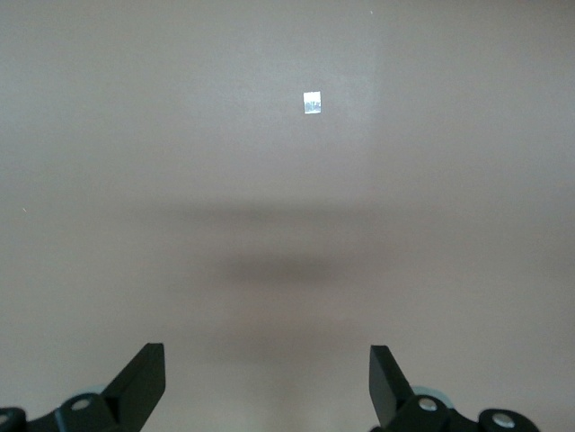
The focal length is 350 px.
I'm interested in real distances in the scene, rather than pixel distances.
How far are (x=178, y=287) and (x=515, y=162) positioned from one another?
22.43 inches

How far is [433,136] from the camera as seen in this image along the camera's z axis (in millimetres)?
523

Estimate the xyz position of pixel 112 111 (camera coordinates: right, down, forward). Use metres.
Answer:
(-0.263, -0.161, 0.512)

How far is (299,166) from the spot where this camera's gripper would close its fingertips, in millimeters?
395

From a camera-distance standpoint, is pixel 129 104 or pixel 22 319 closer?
pixel 129 104

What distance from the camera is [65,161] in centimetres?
52.8

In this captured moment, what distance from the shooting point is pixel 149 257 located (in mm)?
563

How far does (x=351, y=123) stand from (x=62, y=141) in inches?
17.18

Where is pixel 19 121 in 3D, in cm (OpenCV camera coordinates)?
(-40.4, -14.7, 51.5)

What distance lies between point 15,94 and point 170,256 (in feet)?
1.062

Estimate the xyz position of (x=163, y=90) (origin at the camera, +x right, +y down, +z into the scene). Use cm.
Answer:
(-18.4, -18.9, 50.6)

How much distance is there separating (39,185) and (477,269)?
71.3 cm

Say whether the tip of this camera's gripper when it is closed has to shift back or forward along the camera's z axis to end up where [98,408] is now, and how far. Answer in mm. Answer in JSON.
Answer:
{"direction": "back", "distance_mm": 62}

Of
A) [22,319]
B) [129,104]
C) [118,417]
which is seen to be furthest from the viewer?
[22,319]

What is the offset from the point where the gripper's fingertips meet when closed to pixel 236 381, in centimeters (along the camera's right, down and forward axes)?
(-8.5, 22.3, 45.0)

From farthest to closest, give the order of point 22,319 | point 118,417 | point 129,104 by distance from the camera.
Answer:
point 22,319 → point 129,104 → point 118,417

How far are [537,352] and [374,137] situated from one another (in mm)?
479

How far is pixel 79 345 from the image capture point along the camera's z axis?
596 millimetres

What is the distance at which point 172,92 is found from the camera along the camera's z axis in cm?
50.6

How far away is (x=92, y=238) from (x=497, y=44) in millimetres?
677

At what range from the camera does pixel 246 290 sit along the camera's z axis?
57.6 centimetres

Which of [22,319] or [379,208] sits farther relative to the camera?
[22,319]

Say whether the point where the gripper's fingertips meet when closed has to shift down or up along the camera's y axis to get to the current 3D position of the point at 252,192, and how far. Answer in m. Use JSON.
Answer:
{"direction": "up", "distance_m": 0.105}

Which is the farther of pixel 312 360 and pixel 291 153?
pixel 312 360

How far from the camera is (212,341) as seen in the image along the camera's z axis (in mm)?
597

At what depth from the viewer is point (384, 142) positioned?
0.525 m

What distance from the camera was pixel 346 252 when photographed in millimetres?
563
